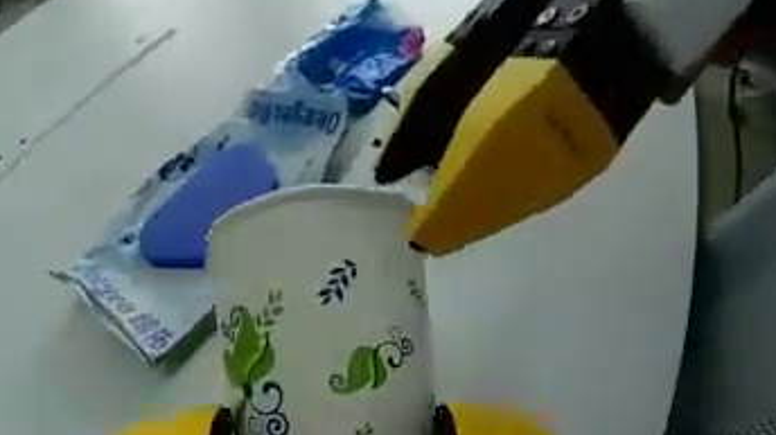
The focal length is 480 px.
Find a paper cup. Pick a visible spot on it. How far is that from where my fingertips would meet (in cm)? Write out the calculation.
Where the fingertips would meet: at (326, 384), depth ≈ 12.4 cm
Paper cup: at (316, 278), depth ≈ 10.4 cm
Forward = object depth - fingertip depth = 10.4 - 12.4 = -2.0 cm
Right of the fingertips ≈ -0.1 cm
Down from the fingertips ≈ -3.3 cm
Total distance = sqrt(forward^2 + right^2 + down^2) = sqrt((-2.0)^2 + (-0.1)^2 + (-3.3)^2) = 3.9 cm
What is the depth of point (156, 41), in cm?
52.3
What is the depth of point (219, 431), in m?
0.099
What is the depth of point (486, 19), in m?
0.122
